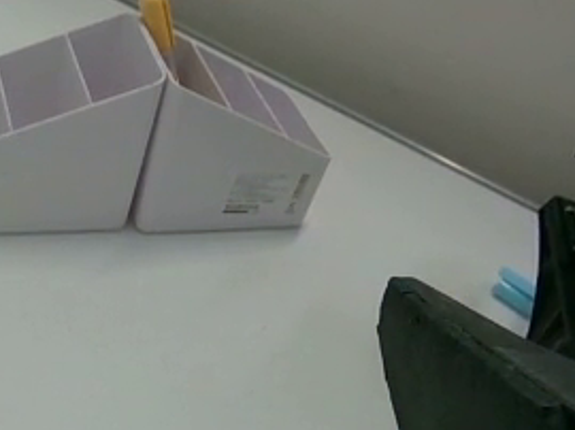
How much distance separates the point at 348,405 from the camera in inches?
21.60

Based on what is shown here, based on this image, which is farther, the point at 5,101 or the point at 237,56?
the point at 237,56

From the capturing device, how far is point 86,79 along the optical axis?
1.848 ft

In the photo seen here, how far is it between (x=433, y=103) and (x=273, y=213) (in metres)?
0.311

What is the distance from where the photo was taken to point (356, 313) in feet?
2.031

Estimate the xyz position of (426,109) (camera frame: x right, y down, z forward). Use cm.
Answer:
(14.2, -11.0, 89.6)

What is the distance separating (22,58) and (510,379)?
1.759ft

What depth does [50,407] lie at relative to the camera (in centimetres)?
47.3

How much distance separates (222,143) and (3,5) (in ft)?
1.236

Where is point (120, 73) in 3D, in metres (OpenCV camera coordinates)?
(-0.117, -0.099, 0.570)

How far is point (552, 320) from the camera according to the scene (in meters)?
0.531

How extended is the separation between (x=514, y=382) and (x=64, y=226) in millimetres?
517

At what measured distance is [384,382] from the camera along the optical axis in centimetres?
57.6

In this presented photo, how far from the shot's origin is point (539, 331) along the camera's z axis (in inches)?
21.47

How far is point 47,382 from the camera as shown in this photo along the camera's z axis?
48.5cm

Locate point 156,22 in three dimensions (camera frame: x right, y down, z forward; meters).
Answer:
(-0.094, -0.138, 0.586)

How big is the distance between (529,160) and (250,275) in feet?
1.270

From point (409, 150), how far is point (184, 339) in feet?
1.203

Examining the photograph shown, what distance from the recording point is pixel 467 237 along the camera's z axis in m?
0.739
